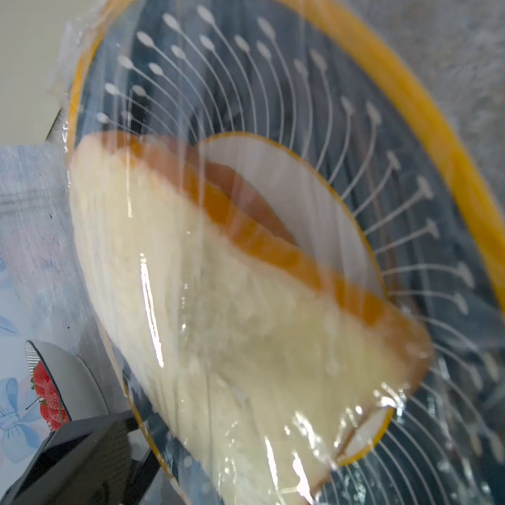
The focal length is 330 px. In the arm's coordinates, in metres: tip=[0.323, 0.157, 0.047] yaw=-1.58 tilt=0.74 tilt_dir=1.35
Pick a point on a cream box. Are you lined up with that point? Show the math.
Cream box: at (7, 42)
Where the gripper would land if lowered vertically: (362, 373)
Gap right in the picture ~ -0.182 m
Gap up in the picture ~ 0.115 m
Picture right, in the arm's axes = (cos(yaw), sin(yaw)) = (cos(-1.58), sin(-1.58)) = (-0.009, -1.000)
Picture up, in the arm's axes = (-sin(yaw), cos(yaw)) = (1.000, -0.009)
Move = gap right * picture right + gap up * picture up = -0.182 * (-0.009, -1.000) + 0.115 * (1.000, -0.009) = (0.117, 0.181) m
New position = tip + move = (0.323, 0.157) + (0.117, 0.181) = (0.440, 0.338) m
Length of the move = sqrt(0.117**2 + 0.181**2) = 0.216 m
Lined up (within 0.02 m)? 0.216 >= 0.02, so no
